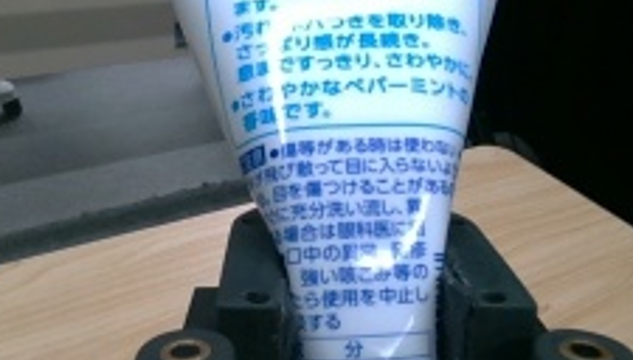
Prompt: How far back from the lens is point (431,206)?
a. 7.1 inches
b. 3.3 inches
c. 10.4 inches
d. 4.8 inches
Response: b. 3.3 inches

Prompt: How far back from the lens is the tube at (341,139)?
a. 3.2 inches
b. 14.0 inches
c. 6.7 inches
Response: a. 3.2 inches

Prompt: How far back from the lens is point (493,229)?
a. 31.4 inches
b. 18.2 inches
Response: b. 18.2 inches

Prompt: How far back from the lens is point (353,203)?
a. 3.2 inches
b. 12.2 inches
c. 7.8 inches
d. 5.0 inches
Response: a. 3.2 inches

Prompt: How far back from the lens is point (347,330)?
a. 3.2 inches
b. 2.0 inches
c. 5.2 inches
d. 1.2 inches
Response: a. 3.2 inches

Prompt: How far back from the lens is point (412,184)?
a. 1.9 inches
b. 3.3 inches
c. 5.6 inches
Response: b. 3.3 inches

